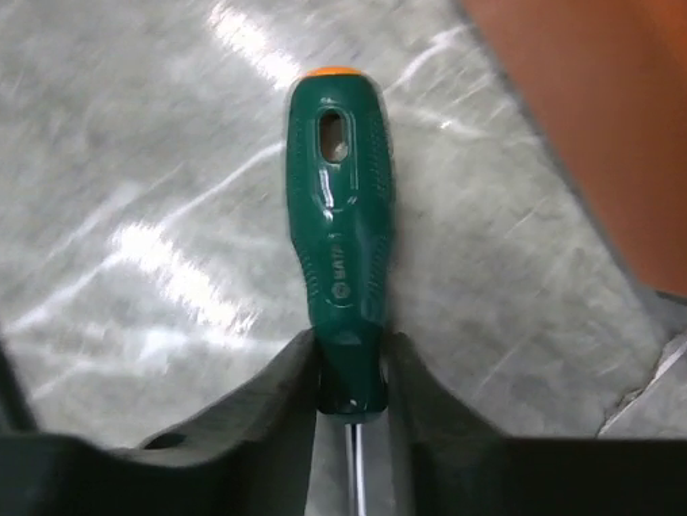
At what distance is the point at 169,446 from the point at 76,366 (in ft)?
0.334

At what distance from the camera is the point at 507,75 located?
0.464 feet

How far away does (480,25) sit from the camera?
13.6 cm

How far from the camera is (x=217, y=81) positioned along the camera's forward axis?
149mm

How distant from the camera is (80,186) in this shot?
154 millimetres

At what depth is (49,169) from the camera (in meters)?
0.155

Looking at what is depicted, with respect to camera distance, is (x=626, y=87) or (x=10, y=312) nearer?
(x=626, y=87)

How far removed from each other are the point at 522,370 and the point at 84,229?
0.131 meters

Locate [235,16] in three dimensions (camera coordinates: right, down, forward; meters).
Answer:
(-0.029, -0.065, 0.147)

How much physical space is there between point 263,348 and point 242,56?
0.081m

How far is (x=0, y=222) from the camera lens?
157 millimetres

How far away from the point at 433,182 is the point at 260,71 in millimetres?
56

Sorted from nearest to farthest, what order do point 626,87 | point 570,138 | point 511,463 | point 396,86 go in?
point 511,463
point 626,87
point 570,138
point 396,86

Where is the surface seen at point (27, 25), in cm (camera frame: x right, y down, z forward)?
(-8.6, -6.4, 15.2)

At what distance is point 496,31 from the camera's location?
129 millimetres

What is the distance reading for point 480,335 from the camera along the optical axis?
149 mm

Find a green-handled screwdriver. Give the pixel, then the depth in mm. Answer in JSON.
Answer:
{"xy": [338, 248], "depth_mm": 127}

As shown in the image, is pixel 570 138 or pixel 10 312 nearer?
pixel 570 138
